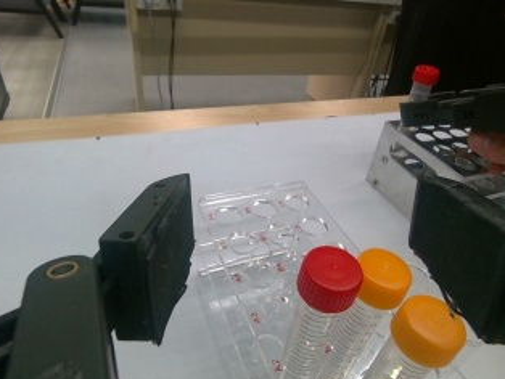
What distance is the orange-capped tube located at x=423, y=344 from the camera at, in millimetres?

approx. 106 millimetres

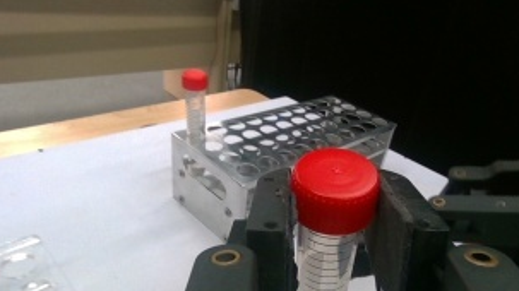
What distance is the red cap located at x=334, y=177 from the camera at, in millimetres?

approx. 100 millimetres

